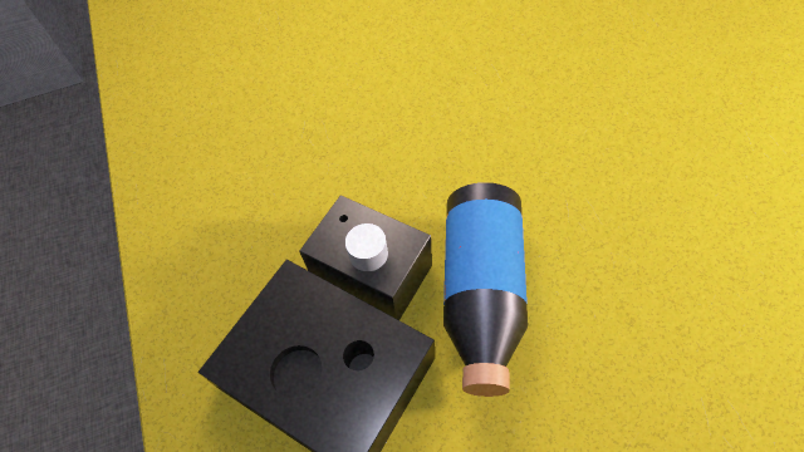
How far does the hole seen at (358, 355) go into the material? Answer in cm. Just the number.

3

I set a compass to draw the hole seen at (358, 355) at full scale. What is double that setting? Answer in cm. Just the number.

2

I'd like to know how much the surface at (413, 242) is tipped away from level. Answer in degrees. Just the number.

0

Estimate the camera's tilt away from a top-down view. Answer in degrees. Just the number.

32

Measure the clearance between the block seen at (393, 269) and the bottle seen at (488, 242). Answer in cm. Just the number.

1

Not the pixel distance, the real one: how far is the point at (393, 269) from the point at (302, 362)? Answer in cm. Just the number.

9

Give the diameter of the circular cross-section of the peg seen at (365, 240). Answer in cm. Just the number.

3

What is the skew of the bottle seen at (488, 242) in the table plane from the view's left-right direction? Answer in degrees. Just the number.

86

